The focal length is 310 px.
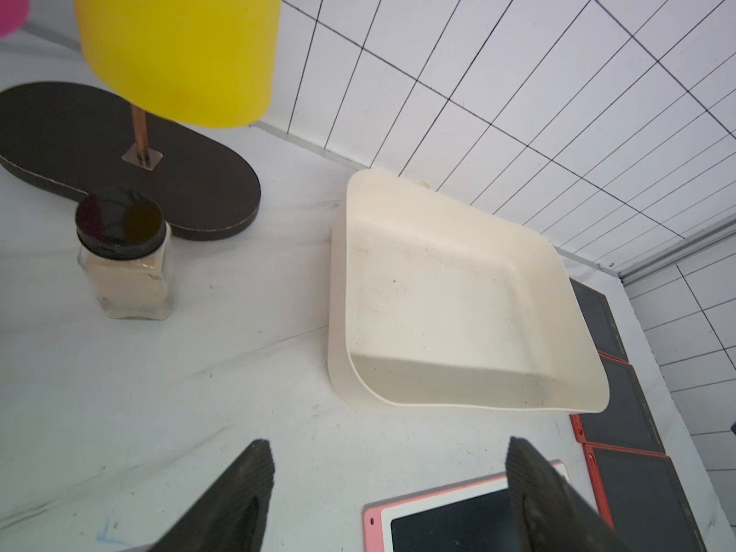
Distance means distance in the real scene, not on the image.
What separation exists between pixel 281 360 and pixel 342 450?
95 millimetres

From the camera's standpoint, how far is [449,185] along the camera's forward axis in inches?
21.36

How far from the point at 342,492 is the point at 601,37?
0.545 meters

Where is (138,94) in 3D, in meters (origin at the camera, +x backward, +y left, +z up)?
(-0.142, 0.101, 0.075)

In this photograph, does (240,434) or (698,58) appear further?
(698,58)

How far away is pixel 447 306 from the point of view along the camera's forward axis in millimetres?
414

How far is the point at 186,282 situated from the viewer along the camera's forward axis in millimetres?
292

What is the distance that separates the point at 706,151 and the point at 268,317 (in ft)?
2.318

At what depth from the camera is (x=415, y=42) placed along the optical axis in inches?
14.56

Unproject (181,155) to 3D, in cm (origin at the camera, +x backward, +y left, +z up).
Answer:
(-32.8, 19.1, 11.6)

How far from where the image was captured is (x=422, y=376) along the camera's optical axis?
34.6cm

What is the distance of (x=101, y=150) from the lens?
29.0 centimetres

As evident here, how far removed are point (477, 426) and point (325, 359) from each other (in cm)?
19.5

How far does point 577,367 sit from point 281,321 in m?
0.387

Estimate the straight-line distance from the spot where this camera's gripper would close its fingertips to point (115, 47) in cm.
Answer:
17.7

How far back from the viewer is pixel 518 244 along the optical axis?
0.487 meters

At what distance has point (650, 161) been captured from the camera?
19.59 inches

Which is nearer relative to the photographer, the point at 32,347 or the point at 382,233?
the point at 32,347

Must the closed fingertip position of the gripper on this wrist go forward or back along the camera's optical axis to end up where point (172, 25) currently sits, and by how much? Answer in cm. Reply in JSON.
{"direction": "forward", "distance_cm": 2.9}

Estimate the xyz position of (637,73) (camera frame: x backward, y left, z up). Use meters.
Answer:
(-0.390, -0.352, 0.248)

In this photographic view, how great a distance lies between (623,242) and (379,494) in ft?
2.385

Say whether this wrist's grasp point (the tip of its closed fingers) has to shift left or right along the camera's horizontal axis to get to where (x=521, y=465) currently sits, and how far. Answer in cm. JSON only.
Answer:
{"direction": "right", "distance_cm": 3.7}

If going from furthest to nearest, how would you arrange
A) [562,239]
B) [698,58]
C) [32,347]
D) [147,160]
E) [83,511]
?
[562,239], [698,58], [147,160], [32,347], [83,511]

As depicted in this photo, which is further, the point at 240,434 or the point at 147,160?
the point at 147,160

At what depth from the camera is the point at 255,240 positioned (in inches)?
13.44

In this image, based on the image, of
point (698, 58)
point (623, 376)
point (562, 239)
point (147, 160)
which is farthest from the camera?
point (562, 239)

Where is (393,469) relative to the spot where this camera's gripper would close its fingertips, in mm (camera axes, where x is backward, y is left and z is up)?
(-200, -21, -123)
